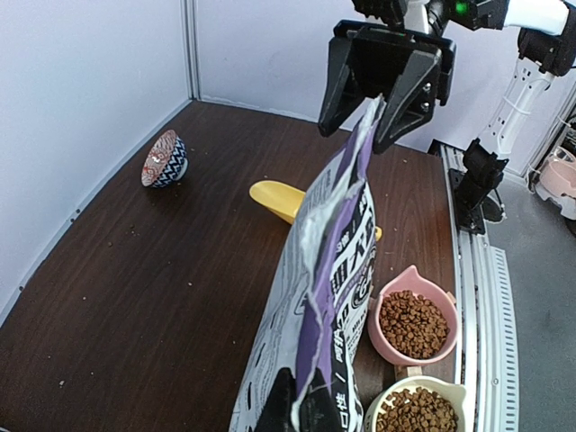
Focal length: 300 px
**By how much, and which way, is the scoop @ (279, 197) off to the side of the gripper? No need to be exact. Say it as you would aloud.**
Left three centimetres

**What's the forward offset of the scoop @ (279, 197) from the fingertips along the tool axis? No need to be exact. Say it as you would aloud.**
Forty centimetres

